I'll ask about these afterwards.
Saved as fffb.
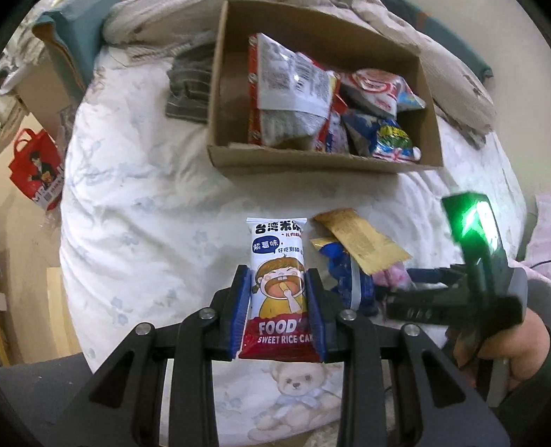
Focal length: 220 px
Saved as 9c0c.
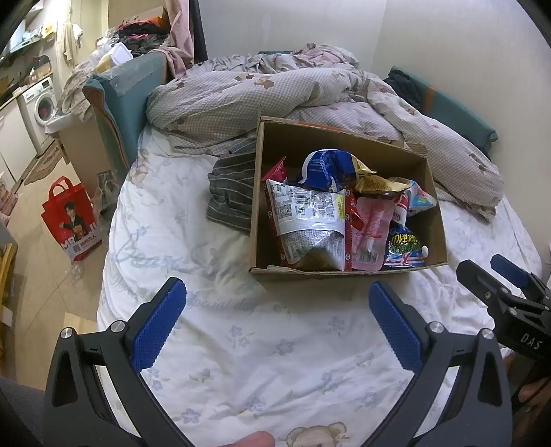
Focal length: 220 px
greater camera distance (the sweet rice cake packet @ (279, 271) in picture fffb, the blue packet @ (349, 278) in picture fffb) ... the blue packet
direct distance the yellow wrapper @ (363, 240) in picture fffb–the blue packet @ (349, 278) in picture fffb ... 1.5 inches
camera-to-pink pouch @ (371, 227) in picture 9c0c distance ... 11.0 inches
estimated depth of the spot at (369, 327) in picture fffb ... 2.7 inches
